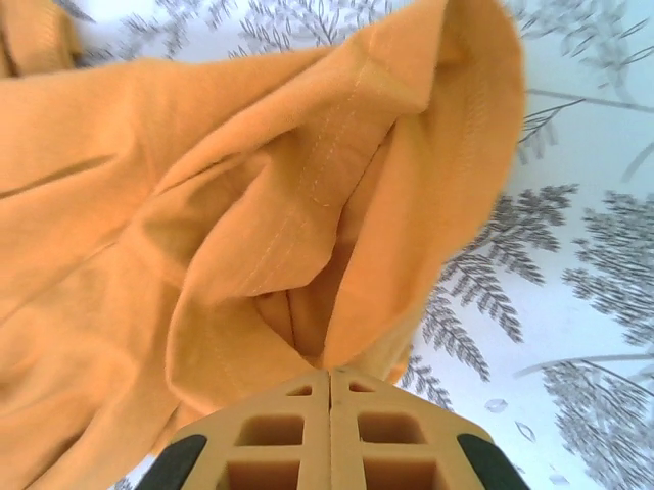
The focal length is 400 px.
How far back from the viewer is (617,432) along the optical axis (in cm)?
12.9

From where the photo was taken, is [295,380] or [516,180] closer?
[295,380]

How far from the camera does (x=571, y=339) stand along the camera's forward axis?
132 mm

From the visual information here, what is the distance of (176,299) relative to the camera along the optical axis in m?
0.139

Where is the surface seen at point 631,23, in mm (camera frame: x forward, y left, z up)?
(122, -92, 67)

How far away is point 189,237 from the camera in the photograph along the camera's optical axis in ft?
0.455

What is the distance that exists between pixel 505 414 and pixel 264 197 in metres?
0.112

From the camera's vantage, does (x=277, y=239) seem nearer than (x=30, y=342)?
Yes

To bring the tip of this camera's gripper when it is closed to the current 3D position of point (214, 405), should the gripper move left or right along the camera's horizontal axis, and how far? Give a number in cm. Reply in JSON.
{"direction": "left", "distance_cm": 3.5}

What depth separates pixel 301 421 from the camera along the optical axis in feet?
0.232

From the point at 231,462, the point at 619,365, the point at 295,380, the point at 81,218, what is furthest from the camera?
the point at 81,218

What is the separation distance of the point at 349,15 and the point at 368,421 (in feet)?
0.470

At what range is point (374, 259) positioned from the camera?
11.9 cm

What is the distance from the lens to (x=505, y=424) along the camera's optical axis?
5.53 inches

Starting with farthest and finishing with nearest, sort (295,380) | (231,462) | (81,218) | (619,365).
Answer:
(81,218), (619,365), (295,380), (231,462)

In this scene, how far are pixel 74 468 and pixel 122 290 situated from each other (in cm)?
9.2

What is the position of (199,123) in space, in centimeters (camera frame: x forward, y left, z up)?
(13.8, 4.4, 4.2)

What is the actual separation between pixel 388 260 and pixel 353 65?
2.18 inches

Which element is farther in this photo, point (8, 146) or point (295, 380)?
point (8, 146)

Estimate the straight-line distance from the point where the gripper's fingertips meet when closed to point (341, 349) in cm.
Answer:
2.4

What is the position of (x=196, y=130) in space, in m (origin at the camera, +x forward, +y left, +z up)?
(0.139, 0.046, 0.040)

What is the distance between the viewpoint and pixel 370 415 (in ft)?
0.236

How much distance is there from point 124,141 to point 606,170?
16.1 cm

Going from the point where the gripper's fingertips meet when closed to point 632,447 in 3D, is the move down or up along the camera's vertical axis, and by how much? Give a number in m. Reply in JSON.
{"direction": "down", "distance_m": 0.031}

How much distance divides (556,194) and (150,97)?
0.140 metres

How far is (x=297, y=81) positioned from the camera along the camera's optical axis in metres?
0.117

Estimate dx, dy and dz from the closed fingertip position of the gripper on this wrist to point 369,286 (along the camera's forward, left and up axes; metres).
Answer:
(0.026, -0.012, 0.022)
